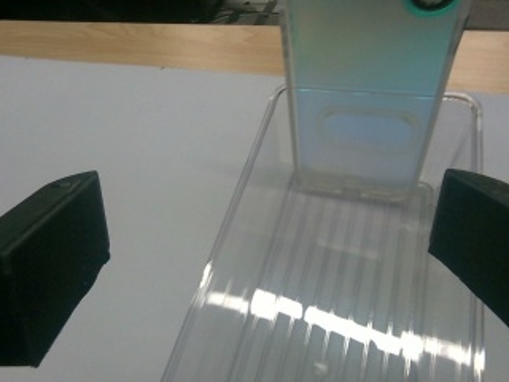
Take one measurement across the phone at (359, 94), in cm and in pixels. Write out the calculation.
Actual size ≈ 7.5 cm
Edges: (288, 94), (442, 94)
Size in pixels = 442 - 288 = 154 px
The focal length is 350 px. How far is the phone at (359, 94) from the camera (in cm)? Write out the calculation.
Distance from the camera = focal length · actual size / size in pixels = 350 · 7.5 / 154 = 17.0 cm
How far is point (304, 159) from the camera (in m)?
0.23
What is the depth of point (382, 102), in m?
0.18
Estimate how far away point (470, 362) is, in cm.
16.2
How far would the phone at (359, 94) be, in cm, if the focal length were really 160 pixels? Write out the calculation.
Distance from the camera = focal length · actual size / size in pixels = 160 · 7.5 / 154 = 7.8 cm
